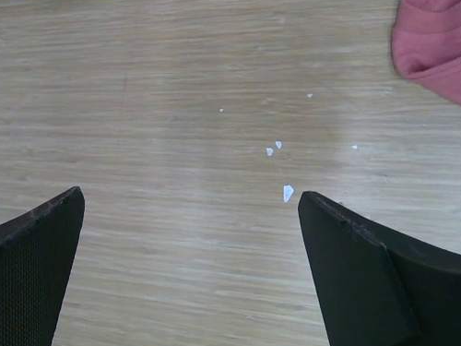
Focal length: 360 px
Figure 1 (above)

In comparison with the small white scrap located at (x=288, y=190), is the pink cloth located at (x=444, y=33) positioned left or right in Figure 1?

Right

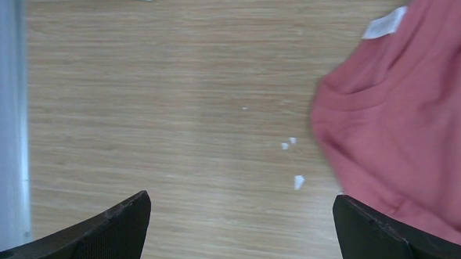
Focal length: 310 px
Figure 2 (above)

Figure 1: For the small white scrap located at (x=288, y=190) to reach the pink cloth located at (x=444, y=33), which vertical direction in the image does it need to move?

Up

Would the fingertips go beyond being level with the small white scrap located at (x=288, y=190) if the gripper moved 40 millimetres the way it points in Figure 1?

No

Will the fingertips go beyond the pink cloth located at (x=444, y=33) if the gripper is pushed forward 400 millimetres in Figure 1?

Yes

